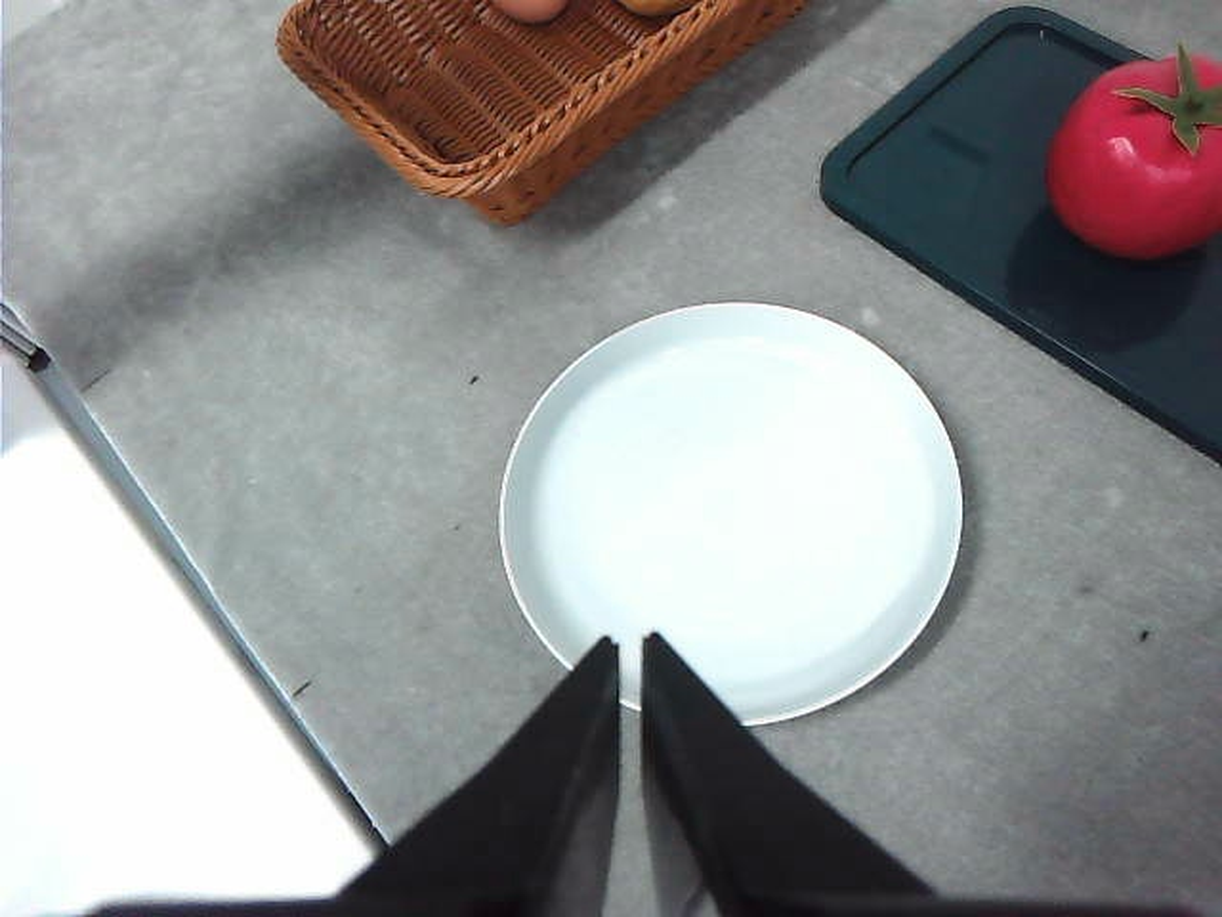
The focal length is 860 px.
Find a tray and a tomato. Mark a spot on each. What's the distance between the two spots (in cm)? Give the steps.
Tray: at (955, 182), depth: about 41.4 cm
Tomato: at (1144, 151), depth: about 33.0 cm
Offset across the image: about 4.3 cm
Depth offset = 41.4 - 33.0 = 8.4 cm
Total distance = sqrt(offset across the image^2 + depth offset^2) = sqrt(4.3^2 + 8.4^2) = 9.4 cm
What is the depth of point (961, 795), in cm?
30.4
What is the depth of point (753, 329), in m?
0.390
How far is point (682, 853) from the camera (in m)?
0.087
